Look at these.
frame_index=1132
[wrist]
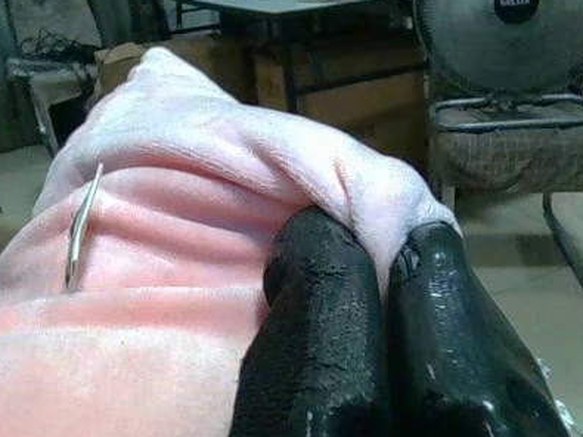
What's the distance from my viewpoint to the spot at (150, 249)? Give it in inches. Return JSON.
{"estimate_in": 4.5}
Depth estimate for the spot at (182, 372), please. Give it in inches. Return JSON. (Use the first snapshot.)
{"estimate_in": 3.4}
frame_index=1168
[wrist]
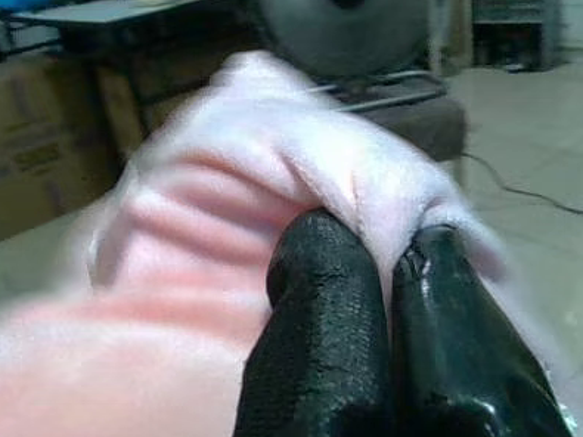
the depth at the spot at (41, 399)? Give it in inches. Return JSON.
{"estimate_in": 4.2}
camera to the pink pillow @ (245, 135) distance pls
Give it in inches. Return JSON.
{"estimate_in": 4.8}
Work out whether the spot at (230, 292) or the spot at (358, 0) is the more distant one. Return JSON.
{"estimate": "spot at (358, 0)"}
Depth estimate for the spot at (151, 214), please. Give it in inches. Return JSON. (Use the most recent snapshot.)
{"estimate_in": 4.9}
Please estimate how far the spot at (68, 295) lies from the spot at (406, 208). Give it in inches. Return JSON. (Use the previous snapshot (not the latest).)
{"estimate_in": 2.3}
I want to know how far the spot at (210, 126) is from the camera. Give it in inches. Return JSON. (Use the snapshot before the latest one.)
{"estimate_in": 4.8}
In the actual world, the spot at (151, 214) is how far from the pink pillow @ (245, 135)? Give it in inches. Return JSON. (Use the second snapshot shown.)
{"estimate_in": 1.0}
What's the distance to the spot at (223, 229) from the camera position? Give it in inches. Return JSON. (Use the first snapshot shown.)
{"estimate_in": 4.5}
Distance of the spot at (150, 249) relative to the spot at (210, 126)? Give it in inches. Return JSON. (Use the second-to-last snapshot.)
{"estimate_in": 1.1}
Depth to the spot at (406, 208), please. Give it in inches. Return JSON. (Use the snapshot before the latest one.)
{"estimate_in": 3.5}
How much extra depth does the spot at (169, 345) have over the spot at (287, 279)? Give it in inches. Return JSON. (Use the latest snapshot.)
{"estimate_in": 1.0}
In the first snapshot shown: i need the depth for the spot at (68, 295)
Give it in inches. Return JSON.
{"estimate_in": 4.1}
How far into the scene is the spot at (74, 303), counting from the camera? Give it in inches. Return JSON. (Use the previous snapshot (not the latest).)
{"estimate_in": 4.0}
